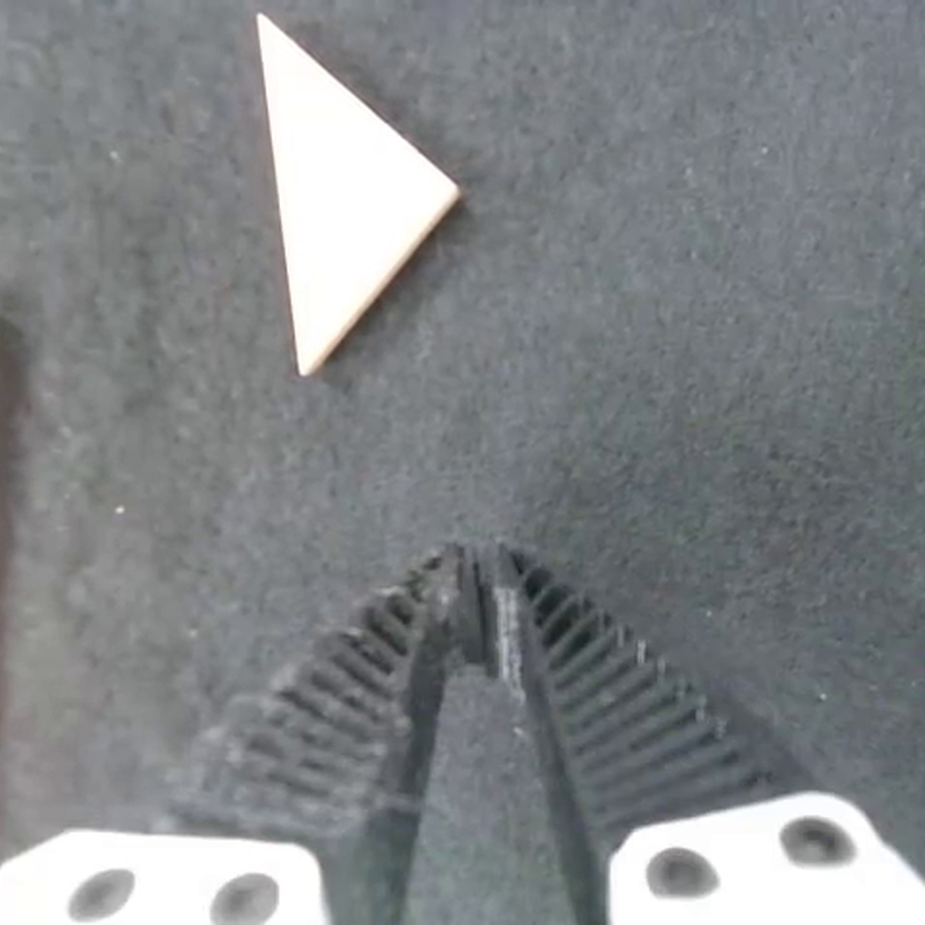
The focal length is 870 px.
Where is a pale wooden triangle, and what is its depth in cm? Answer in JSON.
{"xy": [347, 193], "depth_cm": 12.1}
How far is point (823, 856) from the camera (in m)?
0.08
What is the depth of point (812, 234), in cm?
13.2
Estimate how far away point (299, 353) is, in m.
0.12
